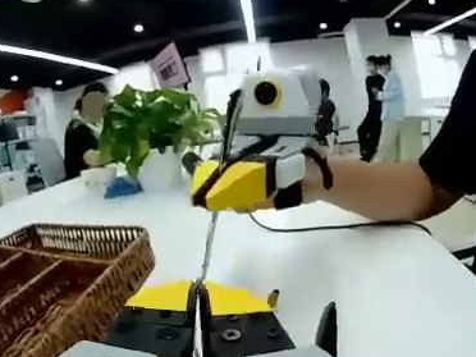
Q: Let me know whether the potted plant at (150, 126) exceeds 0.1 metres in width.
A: yes
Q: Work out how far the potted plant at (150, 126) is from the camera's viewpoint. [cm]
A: Somewhere near 68.9 centimetres.
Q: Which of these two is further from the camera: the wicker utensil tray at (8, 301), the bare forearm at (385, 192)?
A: The bare forearm is the farther one.
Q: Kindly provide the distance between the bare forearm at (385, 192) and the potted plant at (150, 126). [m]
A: ~0.558 metres
